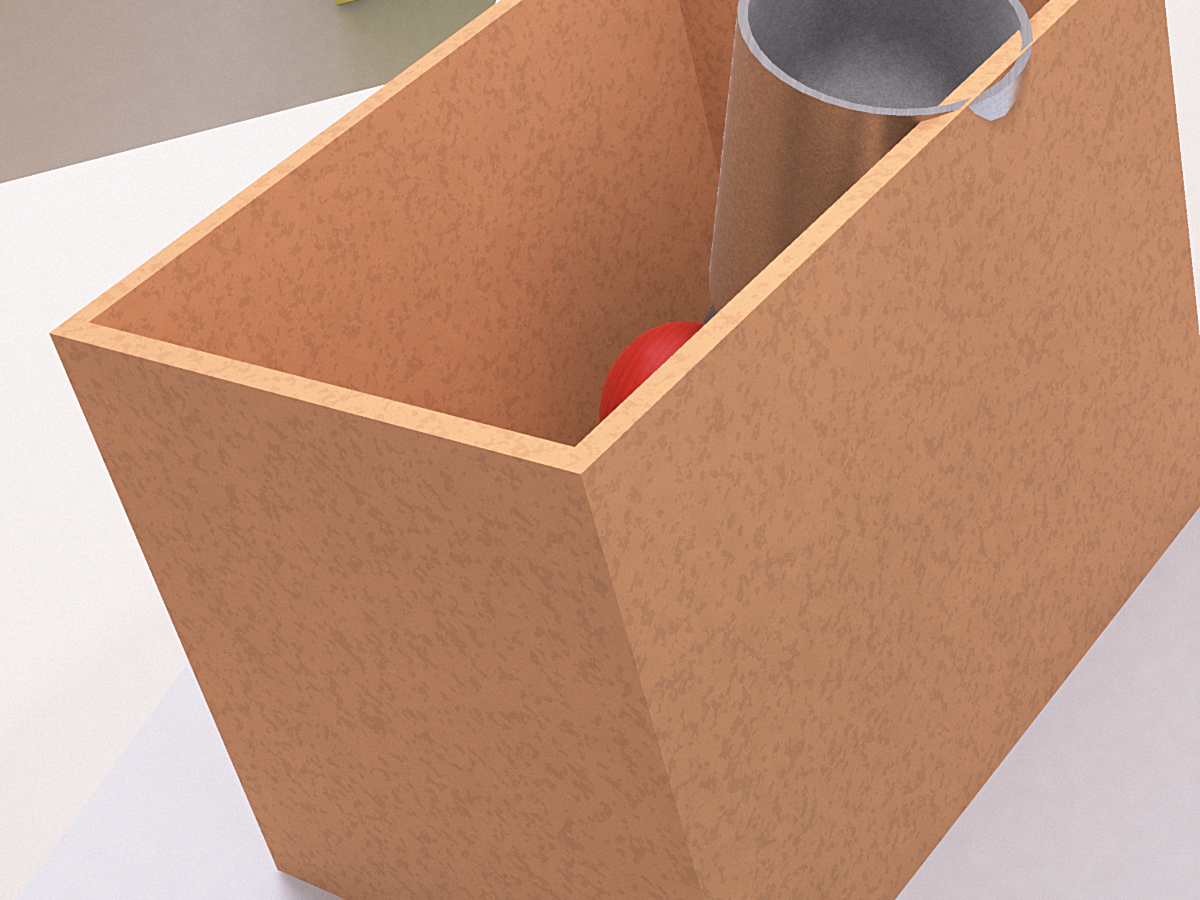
Camera distance of the surface at (875, 878), in centimetres? -> 72.2
Camera distance of the surface at (239, 66), in centimetres? -> 314.6
Camera distance of the surface at (161, 622), in centimetres? -> 94.8
Camera distance of the surface at (709, 845), in centimetres? -> 64.6
Camera distance of the surface at (587, 150), in centimetres? -> 85.0
Camera distance of the surface at (1076, 391), in centimetres? -> 76.2
How far is the surface at (732, 10) from me, looking through this camera, in centimetres? -> 86.0
